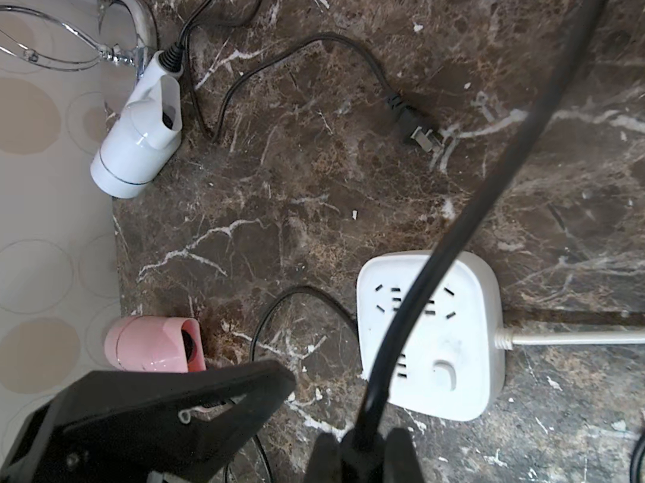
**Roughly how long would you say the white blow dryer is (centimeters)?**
16.5

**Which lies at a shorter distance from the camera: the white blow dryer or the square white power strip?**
square white power strip

